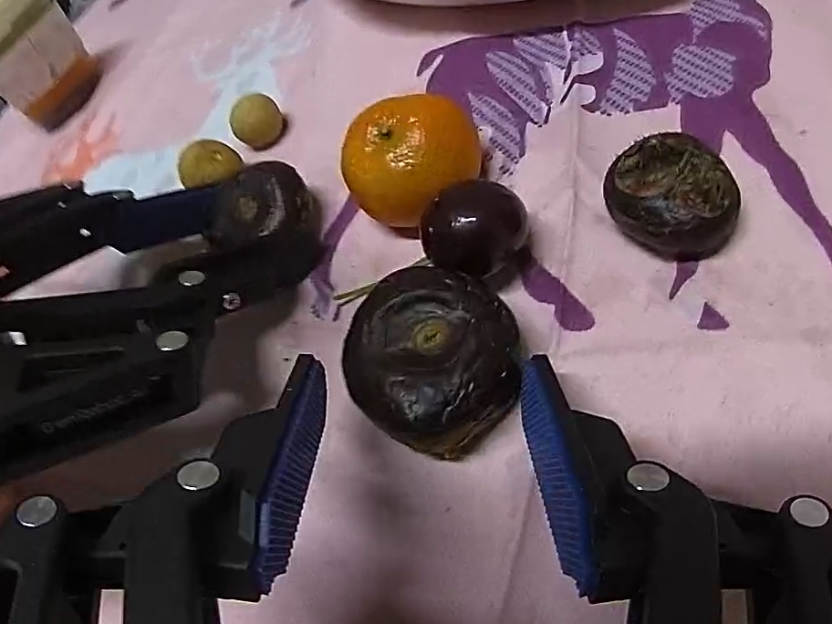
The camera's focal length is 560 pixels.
Width of the dark wrinkled round fruit seen at (431, 370) please.
Answer: 0.042 m.
If I'm looking through this camera, how far away is the dark wrinkled round fruit seen at (431, 370)?
Answer: 0.118 m.
What's the z-distance of the smooth dark purple fruit seen at (473, 226) from the camera?
Answer: 0.139 m.
What's the distance between the dark wrinkled round fruit seen at (431, 370) and the smooth dark purple fruit seen at (473, 226)?
Answer: 0.038 m.
